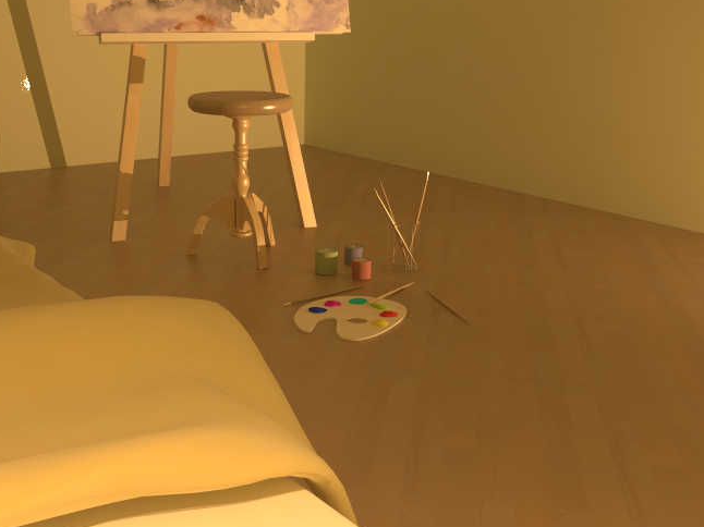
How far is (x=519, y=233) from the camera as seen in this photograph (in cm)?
373

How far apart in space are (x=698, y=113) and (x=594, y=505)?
2387 millimetres

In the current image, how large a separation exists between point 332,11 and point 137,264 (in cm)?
125

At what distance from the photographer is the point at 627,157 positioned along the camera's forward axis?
13.2 ft

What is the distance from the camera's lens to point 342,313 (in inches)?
107

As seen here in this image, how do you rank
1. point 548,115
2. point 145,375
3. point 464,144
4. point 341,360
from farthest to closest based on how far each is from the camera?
point 464,144, point 548,115, point 341,360, point 145,375

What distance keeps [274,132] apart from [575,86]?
2067 millimetres

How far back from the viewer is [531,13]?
430 centimetres

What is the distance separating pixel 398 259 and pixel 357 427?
1.19 meters

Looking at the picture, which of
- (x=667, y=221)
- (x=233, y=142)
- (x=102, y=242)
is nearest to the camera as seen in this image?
(x=102, y=242)

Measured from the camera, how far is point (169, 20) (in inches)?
135

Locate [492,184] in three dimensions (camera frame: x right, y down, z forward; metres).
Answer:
(0.66, -0.38, 4.64)

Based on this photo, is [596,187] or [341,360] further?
[596,187]

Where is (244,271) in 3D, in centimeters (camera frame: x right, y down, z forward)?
(-35, 3, 312)

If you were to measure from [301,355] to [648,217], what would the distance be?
6.86 feet

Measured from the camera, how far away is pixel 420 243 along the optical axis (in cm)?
354

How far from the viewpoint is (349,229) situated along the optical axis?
373 centimetres

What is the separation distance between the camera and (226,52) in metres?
5.36

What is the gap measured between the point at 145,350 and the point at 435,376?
4.02 feet

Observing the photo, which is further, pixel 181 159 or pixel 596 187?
pixel 181 159

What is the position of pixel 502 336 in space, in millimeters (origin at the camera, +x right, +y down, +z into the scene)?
(396, 193, 2594)

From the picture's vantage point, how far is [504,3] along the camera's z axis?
4.41 metres

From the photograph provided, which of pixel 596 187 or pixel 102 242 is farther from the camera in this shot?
pixel 596 187
